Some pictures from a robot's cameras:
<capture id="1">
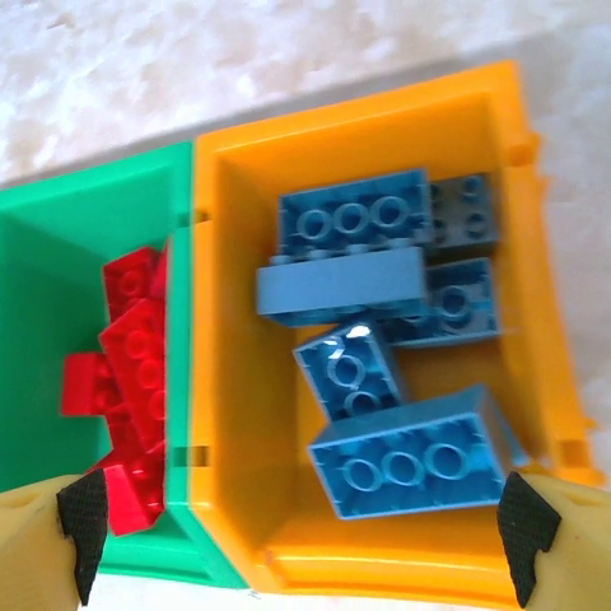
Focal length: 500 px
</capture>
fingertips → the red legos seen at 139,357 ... 0.154 m.
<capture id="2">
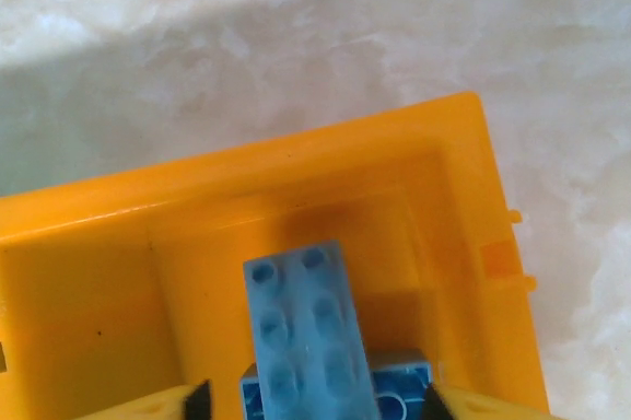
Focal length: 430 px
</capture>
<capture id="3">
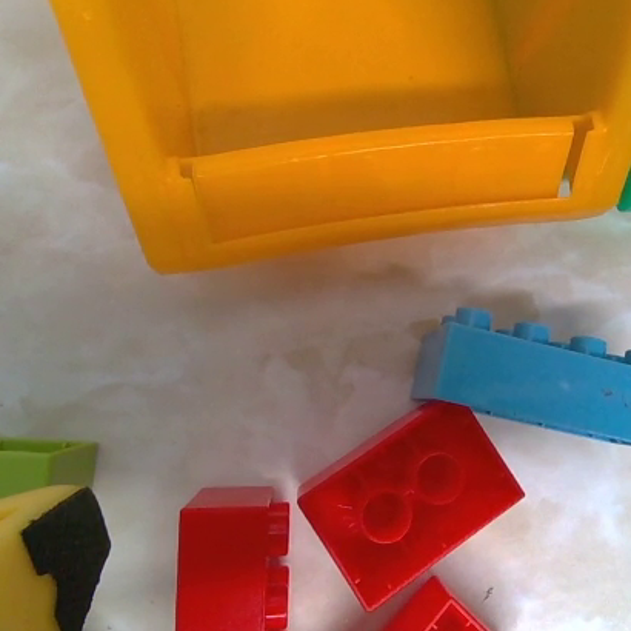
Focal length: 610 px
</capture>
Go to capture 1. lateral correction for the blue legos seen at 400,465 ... Right.
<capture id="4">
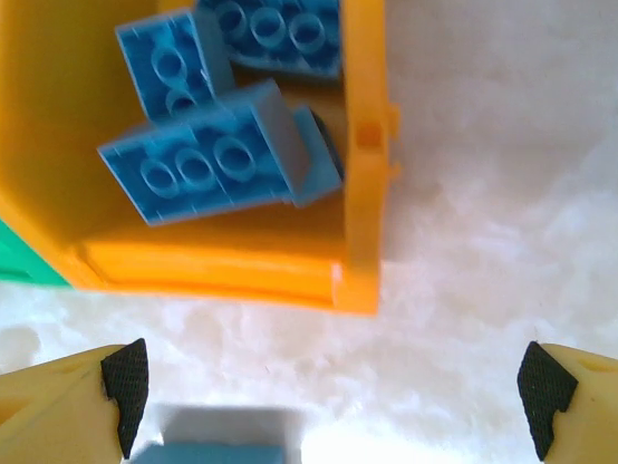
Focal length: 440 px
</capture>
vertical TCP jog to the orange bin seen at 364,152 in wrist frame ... 0.036 m up.
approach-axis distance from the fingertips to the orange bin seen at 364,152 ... 0.035 m.
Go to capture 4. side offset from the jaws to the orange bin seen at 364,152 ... 0.008 m to the right.
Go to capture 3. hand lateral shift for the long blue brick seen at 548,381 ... 0.037 m to the right.
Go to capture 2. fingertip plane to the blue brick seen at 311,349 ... 0.029 m.
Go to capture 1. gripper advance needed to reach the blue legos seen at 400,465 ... 0.064 m.
